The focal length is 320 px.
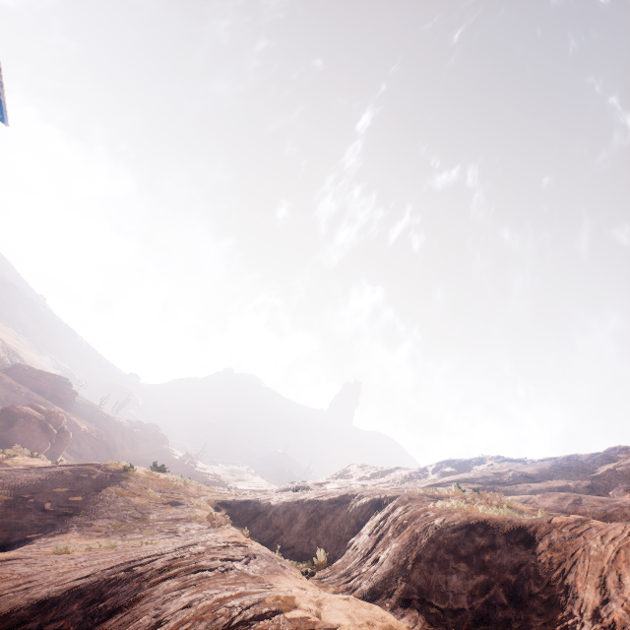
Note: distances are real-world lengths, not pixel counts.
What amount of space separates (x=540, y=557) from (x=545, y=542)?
0.43 meters

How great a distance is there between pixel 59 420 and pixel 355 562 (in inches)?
1766

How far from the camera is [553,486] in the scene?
19531mm

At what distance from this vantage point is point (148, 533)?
11.6 m

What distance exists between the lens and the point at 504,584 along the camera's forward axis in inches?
229

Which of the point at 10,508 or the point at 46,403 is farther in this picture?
the point at 46,403

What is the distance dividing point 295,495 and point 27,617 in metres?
13.4

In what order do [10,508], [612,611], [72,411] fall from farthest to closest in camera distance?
1. [72,411]
2. [10,508]
3. [612,611]

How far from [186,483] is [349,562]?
13038 mm

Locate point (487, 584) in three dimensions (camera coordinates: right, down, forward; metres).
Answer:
(3.24, 5.05, 5.91)

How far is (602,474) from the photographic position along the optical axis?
781 inches

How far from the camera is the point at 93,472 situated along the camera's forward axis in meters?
15.5

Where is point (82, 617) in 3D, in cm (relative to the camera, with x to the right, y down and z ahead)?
(-297, 386, 402)

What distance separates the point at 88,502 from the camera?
13102mm

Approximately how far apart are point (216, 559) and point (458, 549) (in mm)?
5168

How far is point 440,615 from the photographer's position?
5.55m

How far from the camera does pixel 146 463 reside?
62.1 m

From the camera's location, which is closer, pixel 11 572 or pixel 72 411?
pixel 11 572

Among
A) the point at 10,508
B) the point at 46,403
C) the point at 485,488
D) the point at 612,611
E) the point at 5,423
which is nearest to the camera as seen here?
the point at 612,611

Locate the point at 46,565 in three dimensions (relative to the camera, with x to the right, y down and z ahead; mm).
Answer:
(-5778, 5396, 6785)

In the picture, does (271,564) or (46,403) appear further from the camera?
(46,403)

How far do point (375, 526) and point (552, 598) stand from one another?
18.5 ft

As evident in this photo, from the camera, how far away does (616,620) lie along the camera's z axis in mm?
4195
